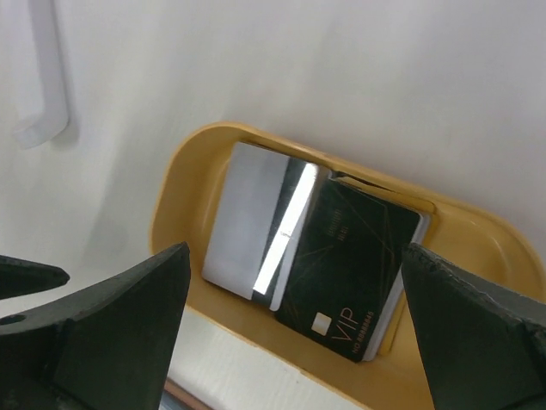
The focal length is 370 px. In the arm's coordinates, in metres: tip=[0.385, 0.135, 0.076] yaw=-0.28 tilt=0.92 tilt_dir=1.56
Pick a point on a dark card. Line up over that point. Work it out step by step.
Dark card: at (359, 228)
Spot straight below the gripper: (328, 238)
Error right in the picture ≈ 0.017 m
Error up in the picture ≈ 0.006 m
Picture right, in the arm's axes = (cos(yaw), sin(yaw)) = (cos(-0.28), sin(-0.28)) = (0.961, -0.276)
Picture up, in the arm's axes = (-sin(yaw), cos(yaw)) = (0.276, 0.961)
Move = error right × picture right + error up × picture up = 0.017 × (0.961, -0.276) + 0.006 × (0.276, 0.961) = (0.018, 0.001) m
Goal = tip + move = (0.385, 0.135) + (0.018, 0.001) = (0.403, 0.136) m
Length of the move = √(0.018² + 0.001²) = 0.018 m
Already lined up (within 0.02 m)? 0.018 < 0.02, so yes
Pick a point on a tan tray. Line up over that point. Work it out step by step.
Tan tray: at (473, 239)
Spot straight below the gripper: (328, 238)
Error right in the picture ≈ 0.072 m
Error up in the picture ≈ 0.002 m
Picture right, in the arm's axes = (cos(yaw), sin(yaw)) = (cos(-0.28), sin(-0.28)) = (0.961, -0.276)
Picture up, in the arm's axes = (-sin(yaw), cos(yaw)) = (0.276, 0.961)
Move = error right × picture right + error up × picture up = 0.072 × (0.961, -0.276) + 0.002 × (0.276, 0.961) = (0.070, -0.018) m
Goal = tip + move = (0.385, 0.135) + (0.070, -0.018) = (0.455, 0.117) m
Length of the move = √(0.070² + (-0.018)²) = 0.072 m
Already lined up (within 0.02 m)? 0.072 ≥ 0.02, so no
